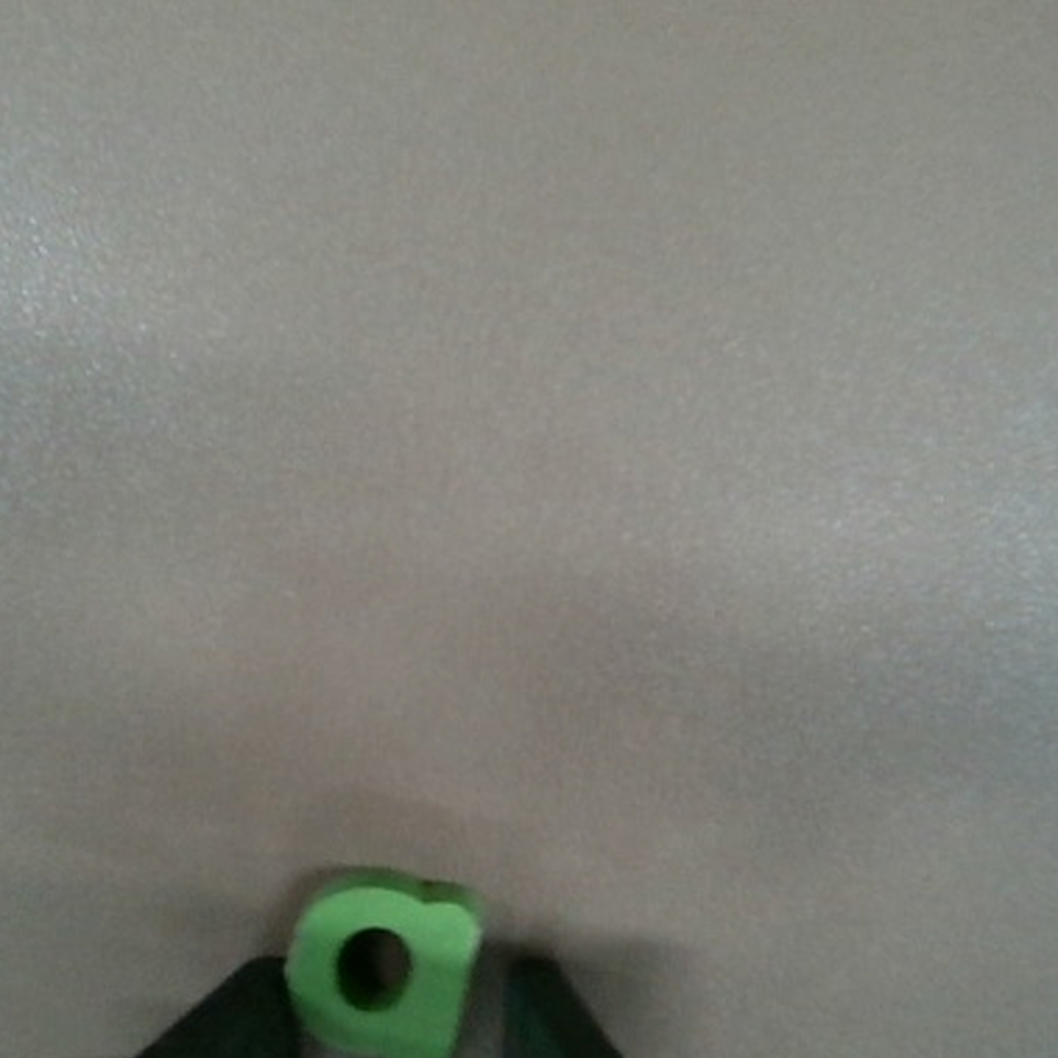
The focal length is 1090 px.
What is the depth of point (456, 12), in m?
0.135
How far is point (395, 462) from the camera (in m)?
0.142
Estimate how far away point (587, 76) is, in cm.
13.6
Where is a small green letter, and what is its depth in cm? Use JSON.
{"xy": [386, 944], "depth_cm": 15.0}
